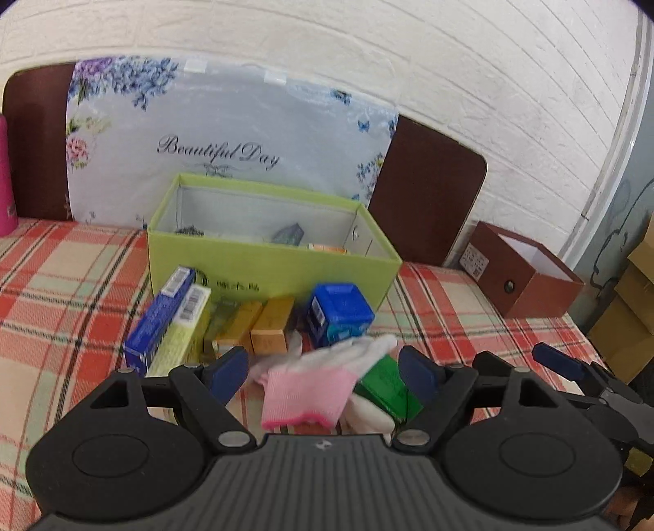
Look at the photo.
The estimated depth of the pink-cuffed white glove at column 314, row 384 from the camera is 0.216 meters.
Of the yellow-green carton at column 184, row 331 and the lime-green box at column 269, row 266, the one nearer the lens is the yellow-green carton.
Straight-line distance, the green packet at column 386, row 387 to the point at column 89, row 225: 0.462 meters.
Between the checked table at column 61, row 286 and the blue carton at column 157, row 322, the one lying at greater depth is the checked table.
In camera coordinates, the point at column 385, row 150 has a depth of 0.416 meters.
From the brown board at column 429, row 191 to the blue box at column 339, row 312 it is 0.303 meters.
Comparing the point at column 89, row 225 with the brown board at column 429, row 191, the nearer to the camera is the point at column 89, row 225.
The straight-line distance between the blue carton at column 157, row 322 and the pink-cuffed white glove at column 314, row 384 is 0.123 meters.
